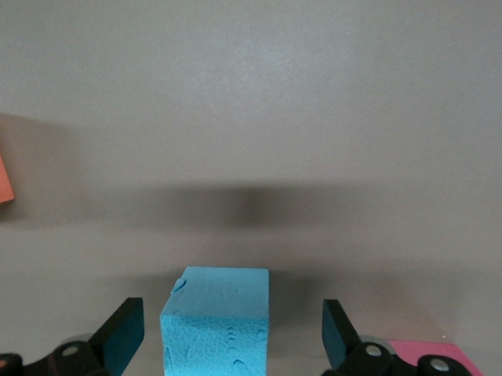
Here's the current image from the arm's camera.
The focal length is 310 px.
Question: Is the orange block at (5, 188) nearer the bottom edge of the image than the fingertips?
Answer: No.

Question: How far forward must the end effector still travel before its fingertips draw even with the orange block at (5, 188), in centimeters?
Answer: 4.4 centimeters.

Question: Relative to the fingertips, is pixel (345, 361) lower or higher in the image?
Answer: Lower.

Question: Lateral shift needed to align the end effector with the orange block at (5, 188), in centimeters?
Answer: Left 15.7 centimeters.

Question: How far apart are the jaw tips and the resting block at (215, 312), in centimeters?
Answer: 1.2 centimeters.

